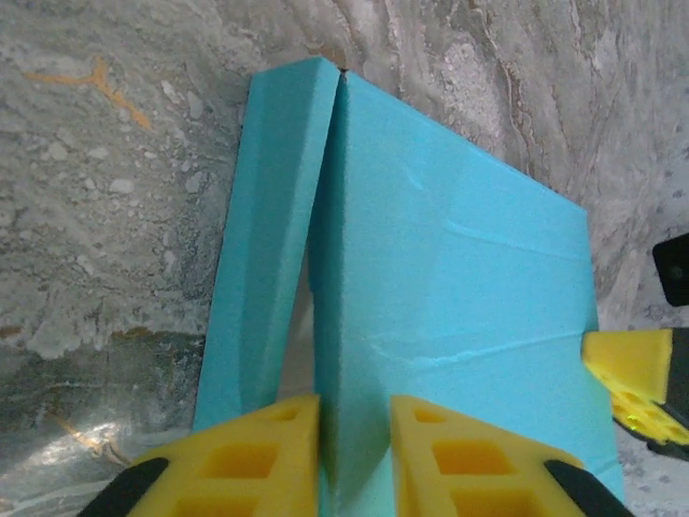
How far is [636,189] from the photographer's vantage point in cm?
44.2

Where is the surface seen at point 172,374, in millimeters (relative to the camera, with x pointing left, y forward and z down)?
(44, 104, 28)

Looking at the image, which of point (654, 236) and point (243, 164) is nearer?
point (243, 164)

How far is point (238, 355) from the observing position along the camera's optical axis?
0.311 ft

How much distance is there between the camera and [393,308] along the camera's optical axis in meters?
0.104

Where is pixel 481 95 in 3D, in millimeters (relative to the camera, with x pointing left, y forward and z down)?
(-57, 182, -71)

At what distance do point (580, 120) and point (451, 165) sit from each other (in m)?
0.205

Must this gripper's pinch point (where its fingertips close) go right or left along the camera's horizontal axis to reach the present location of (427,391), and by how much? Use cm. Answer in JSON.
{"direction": "right", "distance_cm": 2.0}

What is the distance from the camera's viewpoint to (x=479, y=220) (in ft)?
0.453

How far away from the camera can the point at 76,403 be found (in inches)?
3.50

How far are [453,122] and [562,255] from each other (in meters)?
0.083

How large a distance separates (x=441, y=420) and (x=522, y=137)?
0.607ft

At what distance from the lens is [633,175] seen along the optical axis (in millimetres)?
421

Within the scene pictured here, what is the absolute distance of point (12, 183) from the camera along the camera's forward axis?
0.074 metres

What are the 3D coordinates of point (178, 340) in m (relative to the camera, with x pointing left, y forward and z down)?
(0.042, 0.103, 0.020)

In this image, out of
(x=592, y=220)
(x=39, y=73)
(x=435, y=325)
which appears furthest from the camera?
(x=592, y=220)

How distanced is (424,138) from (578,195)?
24.0 centimetres

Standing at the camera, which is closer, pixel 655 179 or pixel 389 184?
pixel 389 184

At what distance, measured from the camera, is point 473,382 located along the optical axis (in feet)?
0.429

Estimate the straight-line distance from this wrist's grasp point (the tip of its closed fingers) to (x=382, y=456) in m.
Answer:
0.012

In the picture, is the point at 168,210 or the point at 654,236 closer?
the point at 168,210

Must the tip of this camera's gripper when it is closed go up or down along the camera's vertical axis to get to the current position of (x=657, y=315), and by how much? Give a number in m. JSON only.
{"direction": "down", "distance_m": 0.047}

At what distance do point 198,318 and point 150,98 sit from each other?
5.2cm

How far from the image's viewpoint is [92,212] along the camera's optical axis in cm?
8.4

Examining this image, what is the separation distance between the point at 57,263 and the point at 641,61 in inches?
17.53

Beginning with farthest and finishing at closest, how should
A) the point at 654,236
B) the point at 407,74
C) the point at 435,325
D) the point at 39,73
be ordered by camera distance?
the point at 654,236 → the point at 407,74 → the point at 435,325 → the point at 39,73

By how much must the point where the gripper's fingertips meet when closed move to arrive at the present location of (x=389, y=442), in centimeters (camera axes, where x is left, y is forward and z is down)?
(-0.8, 0.4, 0.7)
